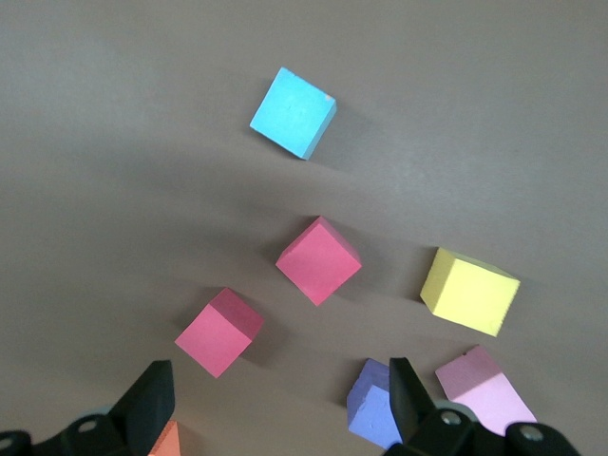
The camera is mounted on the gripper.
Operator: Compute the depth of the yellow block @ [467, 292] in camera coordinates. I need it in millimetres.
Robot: 343 mm or so.
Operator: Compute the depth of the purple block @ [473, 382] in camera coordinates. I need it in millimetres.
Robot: 363 mm or so.
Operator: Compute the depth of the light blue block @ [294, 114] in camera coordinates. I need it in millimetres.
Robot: 336 mm or so.
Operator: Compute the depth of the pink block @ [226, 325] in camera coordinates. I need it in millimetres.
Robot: 371 mm or so.
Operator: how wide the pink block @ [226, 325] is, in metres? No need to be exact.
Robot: Approximately 0.08 m.
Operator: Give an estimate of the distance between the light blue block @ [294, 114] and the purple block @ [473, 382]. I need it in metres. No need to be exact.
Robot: Just about 0.31 m.
